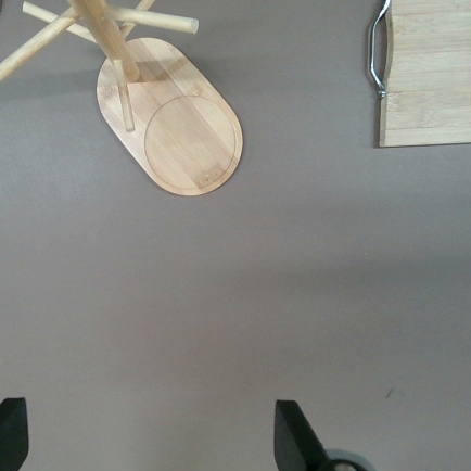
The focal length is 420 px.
claw alignment to the wooden post at pixel 104,32 (meters; use signs: + is right and up):
-0.051, 0.242
approach-axis distance from the gripper tips to the wooden post at pixel 104,32 (meters):
0.211
